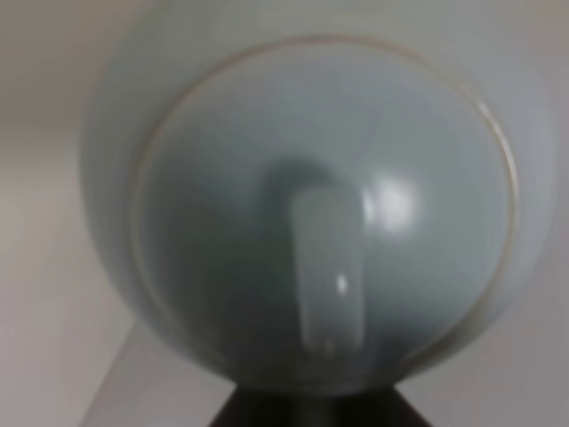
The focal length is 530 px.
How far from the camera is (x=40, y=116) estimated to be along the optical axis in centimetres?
17.9

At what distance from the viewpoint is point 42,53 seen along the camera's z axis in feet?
0.529

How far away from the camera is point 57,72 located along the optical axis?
0.171 meters

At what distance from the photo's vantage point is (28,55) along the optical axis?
0.158 metres

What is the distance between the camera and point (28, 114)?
17.4cm

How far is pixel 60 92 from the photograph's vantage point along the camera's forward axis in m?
0.178

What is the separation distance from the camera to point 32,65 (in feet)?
0.531

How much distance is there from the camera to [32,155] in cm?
18.9
